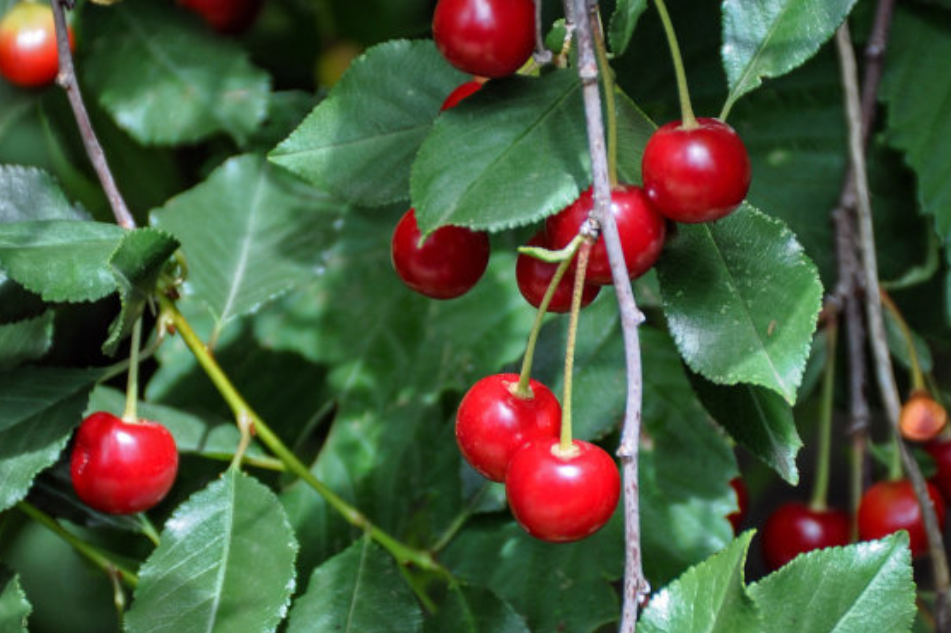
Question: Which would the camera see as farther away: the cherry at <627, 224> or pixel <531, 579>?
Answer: pixel <531, 579>

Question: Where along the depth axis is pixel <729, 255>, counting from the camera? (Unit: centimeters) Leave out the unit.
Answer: 37.8

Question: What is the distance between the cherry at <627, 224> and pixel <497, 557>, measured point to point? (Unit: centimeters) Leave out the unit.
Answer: 12.1

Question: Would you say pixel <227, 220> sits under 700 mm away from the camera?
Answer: yes

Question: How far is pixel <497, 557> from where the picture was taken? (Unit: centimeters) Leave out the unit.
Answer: 46.3

